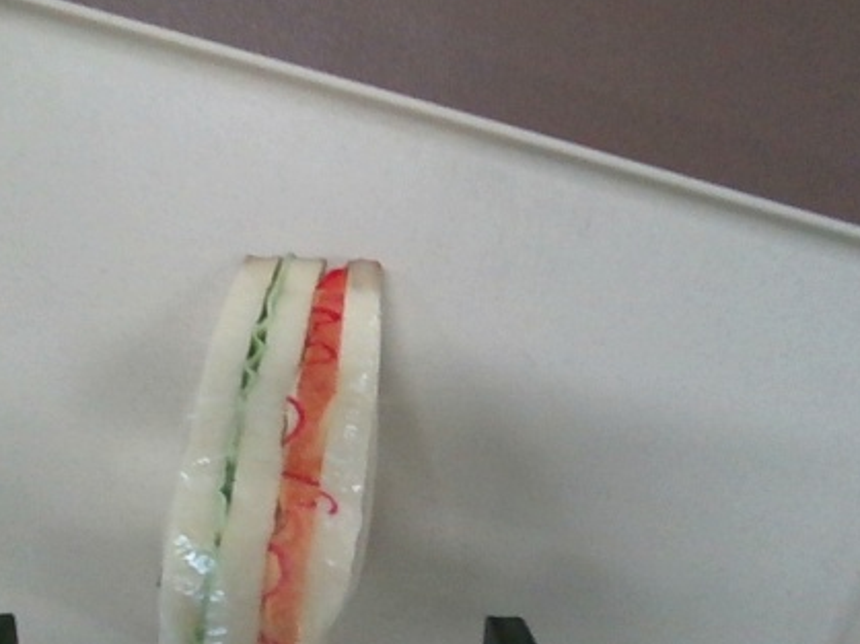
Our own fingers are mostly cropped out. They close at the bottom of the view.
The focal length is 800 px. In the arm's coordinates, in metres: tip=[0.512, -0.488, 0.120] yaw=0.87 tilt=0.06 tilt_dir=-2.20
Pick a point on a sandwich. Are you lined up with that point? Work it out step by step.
Sandwich: at (268, 515)
Where the gripper would land: (279, 542)
Gap right in the image ≈ -0.003 m
Gap up in the image ≈ 0.007 m
Image right, in the arm's axes = (cos(yaw), sin(yaw)) = (cos(0.87), sin(0.87)) = (0.645, 0.764)
Image up, in the arm's axes = (-sin(yaw), cos(yaw)) = (-0.764, 0.645)
Move = gap right · image right + gap up · image up = -0.003 · (0.645, 0.764) + 0.007 · (-0.764, 0.645) = (-0.007, 0.002) m
Goal = tip + move = (0.512, -0.488) + (-0.007, 0.002) = (0.505, -0.486) m
Distance to move = √((-0.007)² + 0.002²) = 0.007 m
Lined up (within 0.02 m)? 0.007 < 0.02, so yes
